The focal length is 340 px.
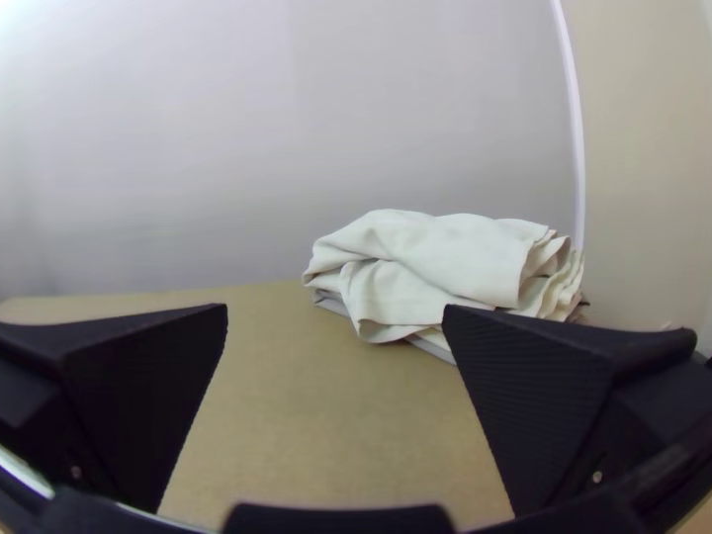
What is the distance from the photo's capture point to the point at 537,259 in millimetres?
276

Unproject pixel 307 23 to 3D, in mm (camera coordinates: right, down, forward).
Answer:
(-87, -443, 501)

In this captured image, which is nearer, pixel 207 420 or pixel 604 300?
pixel 207 420

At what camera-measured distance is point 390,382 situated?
0.30 m

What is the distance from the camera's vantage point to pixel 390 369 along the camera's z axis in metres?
0.32

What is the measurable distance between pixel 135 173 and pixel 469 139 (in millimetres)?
678

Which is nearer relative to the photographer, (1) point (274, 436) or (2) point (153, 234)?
(1) point (274, 436)

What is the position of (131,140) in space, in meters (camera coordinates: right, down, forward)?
(-0.460, -0.245, 0.547)

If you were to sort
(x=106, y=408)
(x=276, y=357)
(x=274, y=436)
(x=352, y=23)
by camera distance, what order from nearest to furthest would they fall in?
1. (x=106, y=408)
2. (x=274, y=436)
3. (x=276, y=357)
4. (x=352, y=23)

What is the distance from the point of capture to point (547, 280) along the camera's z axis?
0.28 m

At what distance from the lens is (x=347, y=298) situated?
0.37m

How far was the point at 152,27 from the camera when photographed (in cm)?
46.5

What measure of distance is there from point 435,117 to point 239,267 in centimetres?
48.2

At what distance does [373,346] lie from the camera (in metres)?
0.36

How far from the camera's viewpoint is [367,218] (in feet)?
1.59

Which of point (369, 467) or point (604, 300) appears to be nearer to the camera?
point (369, 467)

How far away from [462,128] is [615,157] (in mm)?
362

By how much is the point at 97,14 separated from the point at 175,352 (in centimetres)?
85.5

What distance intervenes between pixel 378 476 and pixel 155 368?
0.19 meters

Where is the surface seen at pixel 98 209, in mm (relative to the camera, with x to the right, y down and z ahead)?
(-571, -111, 588)

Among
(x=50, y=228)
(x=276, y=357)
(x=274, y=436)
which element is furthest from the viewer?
(x=50, y=228)

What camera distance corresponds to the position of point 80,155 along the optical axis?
1.776ft

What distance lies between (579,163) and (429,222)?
51.0cm
